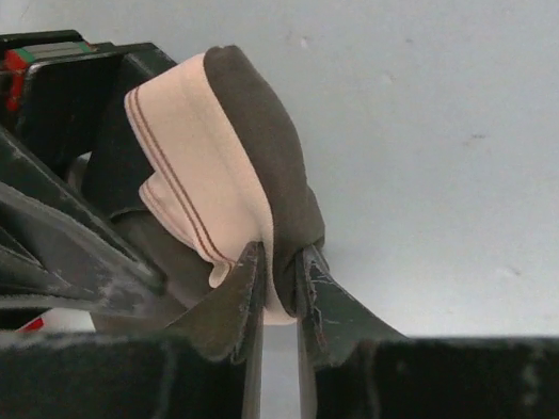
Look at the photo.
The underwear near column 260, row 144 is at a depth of 5.3 inches.
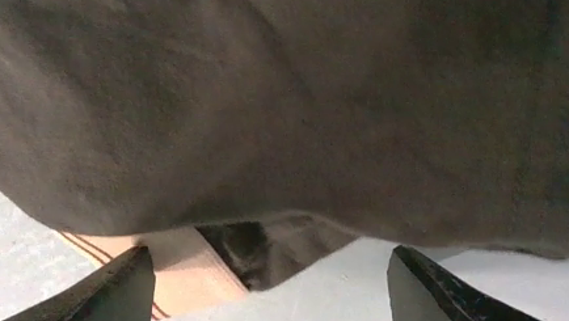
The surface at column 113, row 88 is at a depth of 4.3 inches.
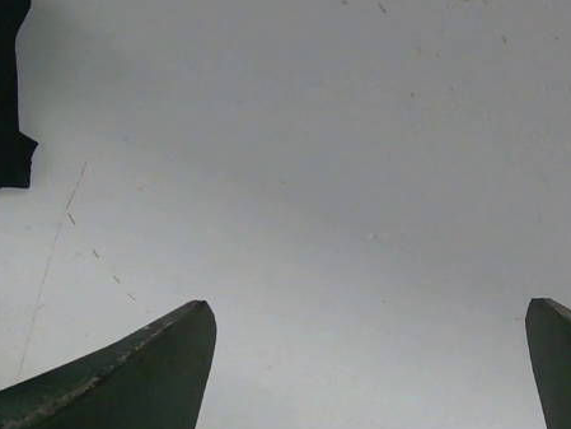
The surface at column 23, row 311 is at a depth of 11.3 inches.
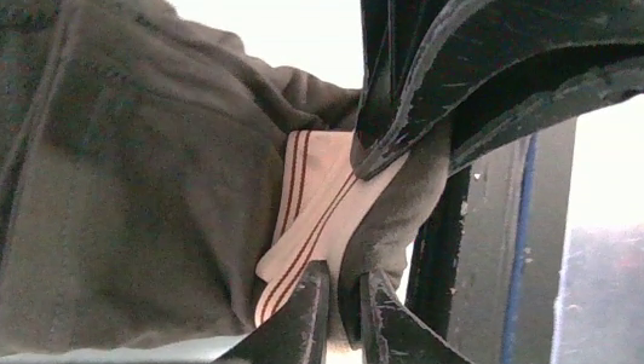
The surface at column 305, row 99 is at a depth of 7.2 inches.
